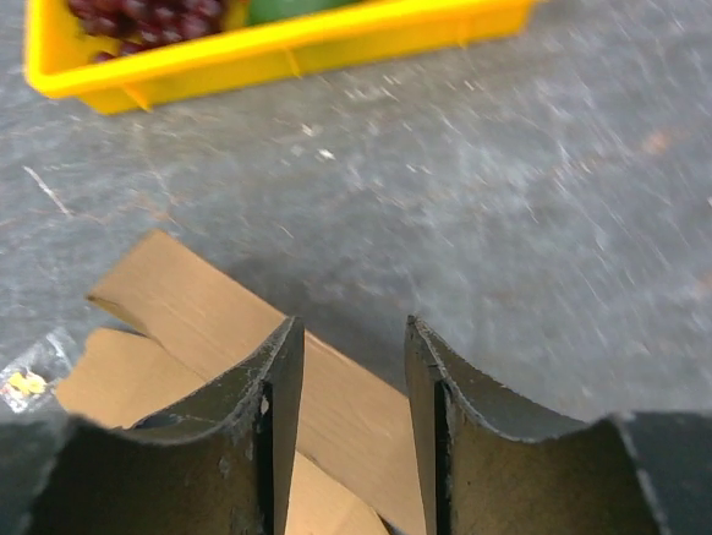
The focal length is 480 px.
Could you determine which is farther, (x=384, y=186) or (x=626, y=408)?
(x=384, y=186)

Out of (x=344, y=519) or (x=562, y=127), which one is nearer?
(x=344, y=519)

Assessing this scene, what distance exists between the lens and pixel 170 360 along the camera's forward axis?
34.0 cm

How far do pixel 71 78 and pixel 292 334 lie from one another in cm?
30.5

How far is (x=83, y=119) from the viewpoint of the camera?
0.40 metres

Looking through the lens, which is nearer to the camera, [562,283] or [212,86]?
[562,283]

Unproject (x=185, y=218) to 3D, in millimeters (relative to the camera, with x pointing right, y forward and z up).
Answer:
(-130, 365, 37)

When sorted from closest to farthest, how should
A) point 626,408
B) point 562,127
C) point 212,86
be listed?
point 626,408
point 562,127
point 212,86

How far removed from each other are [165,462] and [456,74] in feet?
1.20

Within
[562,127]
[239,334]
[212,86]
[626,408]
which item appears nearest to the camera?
[239,334]

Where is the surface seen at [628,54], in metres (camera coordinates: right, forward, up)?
(0.197, 0.342, 0.154)

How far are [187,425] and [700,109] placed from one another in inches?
15.28

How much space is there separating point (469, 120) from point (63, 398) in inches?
14.12

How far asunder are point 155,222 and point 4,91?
0.659ft

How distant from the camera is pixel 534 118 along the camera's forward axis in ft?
1.12

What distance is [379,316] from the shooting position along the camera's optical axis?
0.33 metres

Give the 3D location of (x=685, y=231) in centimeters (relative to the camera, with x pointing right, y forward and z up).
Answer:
(21.7, 30.9, 2.3)

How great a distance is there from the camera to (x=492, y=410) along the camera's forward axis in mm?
80

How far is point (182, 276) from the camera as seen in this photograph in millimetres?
252

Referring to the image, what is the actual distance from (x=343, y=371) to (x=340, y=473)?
0.151 feet

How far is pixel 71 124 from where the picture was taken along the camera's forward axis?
0.40 m

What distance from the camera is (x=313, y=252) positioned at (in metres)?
0.34

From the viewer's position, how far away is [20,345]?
0.36 metres
